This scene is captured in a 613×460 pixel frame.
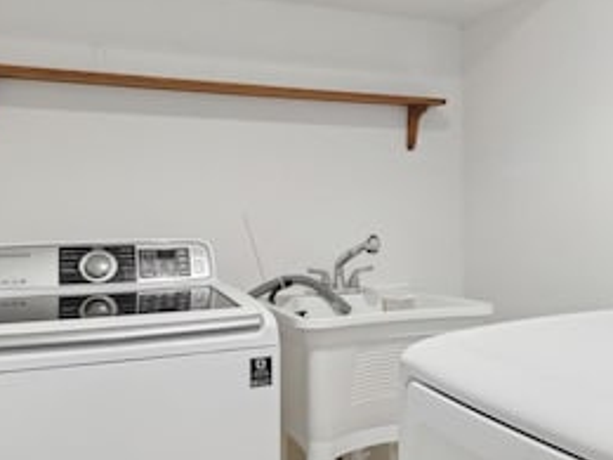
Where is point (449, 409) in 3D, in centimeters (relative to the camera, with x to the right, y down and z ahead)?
(20, 25, 103)

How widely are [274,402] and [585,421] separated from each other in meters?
1.05

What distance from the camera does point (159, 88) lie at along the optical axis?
2584mm

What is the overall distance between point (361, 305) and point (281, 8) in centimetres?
107

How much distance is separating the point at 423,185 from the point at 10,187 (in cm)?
142

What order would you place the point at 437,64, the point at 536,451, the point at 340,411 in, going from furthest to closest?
the point at 437,64
the point at 340,411
the point at 536,451

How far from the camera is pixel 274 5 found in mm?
2754

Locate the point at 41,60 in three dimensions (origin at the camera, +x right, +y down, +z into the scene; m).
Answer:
(-0.78, -0.50, 2.53)

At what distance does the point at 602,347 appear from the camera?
109cm

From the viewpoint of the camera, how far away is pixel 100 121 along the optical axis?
258 centimetres

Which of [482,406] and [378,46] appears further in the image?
[378,46]

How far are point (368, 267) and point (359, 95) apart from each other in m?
0.61

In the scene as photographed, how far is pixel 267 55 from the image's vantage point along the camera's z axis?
2742 millimetres

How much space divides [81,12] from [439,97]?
128 centimetres

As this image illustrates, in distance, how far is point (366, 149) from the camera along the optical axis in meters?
2.87

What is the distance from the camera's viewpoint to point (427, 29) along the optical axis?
2.97m

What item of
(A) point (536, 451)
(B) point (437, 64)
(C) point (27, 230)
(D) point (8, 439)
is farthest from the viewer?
(B) point (437, 64)

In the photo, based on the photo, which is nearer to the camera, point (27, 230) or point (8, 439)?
point (8, 439)

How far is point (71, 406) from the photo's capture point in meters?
1.61

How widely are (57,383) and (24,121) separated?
115 cm

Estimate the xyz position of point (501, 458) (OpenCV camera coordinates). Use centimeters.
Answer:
(25, 29, 91)

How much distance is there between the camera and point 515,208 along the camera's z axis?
104 inches
